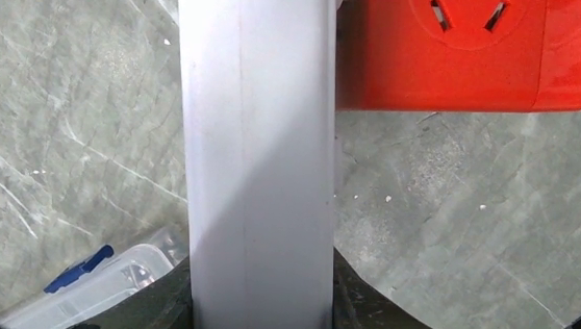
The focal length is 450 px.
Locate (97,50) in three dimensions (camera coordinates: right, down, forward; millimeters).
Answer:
(-90, -53, 213)

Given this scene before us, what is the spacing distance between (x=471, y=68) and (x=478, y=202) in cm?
11.9

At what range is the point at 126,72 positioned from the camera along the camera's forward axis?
0.704ft

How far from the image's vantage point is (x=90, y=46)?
0.699 feet

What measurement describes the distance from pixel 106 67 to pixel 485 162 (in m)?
0.182

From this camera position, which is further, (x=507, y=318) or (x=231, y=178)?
(x=507, y=318)

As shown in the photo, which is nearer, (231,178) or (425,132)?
(231,178)

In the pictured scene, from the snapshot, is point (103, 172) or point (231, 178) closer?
point (231, 178)

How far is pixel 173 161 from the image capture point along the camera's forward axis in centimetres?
22.5

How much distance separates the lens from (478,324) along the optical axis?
231 mm

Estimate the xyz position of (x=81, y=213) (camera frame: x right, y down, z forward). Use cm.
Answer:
(-11.2, 2.7, 24.0)

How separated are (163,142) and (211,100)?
0.503ft

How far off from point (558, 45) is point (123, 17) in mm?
175

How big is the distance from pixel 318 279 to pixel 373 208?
139mm

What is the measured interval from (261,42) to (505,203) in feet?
0.579

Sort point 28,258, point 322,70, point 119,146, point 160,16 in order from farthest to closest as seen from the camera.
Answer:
point 28,258, point 119,146, point 160,16, point 322,70

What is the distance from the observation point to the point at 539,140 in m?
0.200

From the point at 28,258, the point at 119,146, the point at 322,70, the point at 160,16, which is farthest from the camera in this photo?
the point at 28,258

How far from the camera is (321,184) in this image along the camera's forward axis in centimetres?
8.1

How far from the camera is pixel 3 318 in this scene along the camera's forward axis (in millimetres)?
265

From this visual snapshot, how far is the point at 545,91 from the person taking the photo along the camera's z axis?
0.114 m

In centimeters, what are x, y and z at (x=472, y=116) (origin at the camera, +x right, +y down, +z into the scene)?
(8.1, -2.1, 20.1)

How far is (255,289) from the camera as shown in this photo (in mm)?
84
